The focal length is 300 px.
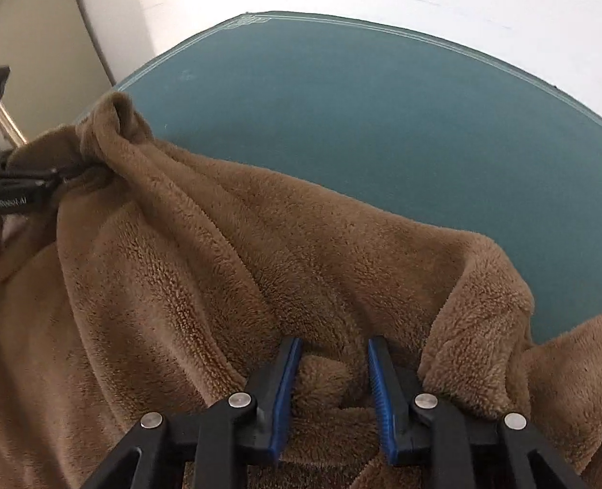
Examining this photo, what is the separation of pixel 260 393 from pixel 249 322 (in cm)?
3.9

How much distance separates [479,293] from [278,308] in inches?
3.08

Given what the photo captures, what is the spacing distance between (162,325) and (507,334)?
131 mm

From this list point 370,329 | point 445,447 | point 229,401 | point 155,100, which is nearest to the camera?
point 445,447

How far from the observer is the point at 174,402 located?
105 millimetres

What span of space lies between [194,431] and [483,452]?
8.0cm

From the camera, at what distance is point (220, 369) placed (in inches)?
3.97

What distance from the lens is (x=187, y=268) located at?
12.8cm

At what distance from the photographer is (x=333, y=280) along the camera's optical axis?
125mm

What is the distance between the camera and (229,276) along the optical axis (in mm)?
125

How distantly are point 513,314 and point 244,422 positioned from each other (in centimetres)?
8.9

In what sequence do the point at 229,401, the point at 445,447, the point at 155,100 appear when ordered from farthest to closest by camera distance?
the point at 155,100
the point at 229,401
the point at 445,447

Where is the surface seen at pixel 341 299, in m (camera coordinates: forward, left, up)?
(0.121, -0.017, -0.023)

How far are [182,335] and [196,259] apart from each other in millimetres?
35

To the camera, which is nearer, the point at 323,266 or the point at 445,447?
the point at 445,447

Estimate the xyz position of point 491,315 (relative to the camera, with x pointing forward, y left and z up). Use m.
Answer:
(0.078, -0.060, -0.022)

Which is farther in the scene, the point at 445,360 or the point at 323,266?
the point at 323,266

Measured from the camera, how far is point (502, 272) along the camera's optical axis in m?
0.09

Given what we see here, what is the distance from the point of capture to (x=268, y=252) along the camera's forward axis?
0.439 feet

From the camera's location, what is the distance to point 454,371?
0.07 m

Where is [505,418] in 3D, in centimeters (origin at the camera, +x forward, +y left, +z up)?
(5.6, -5.6, -4.8)

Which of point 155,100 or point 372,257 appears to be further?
point 155,100

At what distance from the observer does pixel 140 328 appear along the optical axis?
0.399 feet
